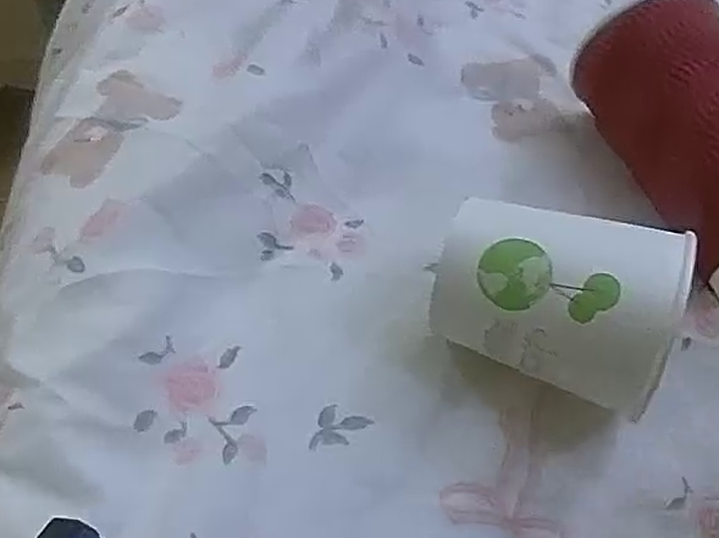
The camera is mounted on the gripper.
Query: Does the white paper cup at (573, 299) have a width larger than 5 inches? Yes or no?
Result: no
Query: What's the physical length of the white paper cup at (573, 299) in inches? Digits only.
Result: 3.2
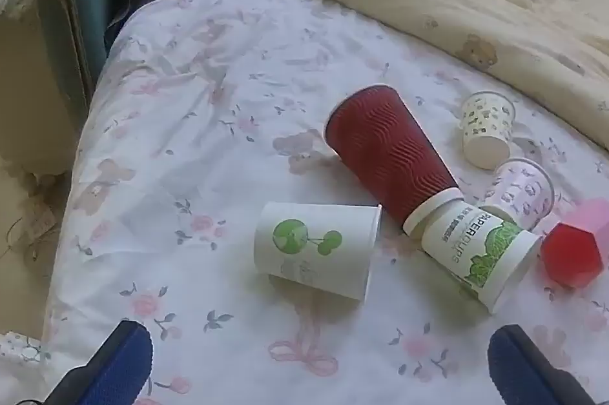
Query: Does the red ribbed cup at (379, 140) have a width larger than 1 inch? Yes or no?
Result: yes
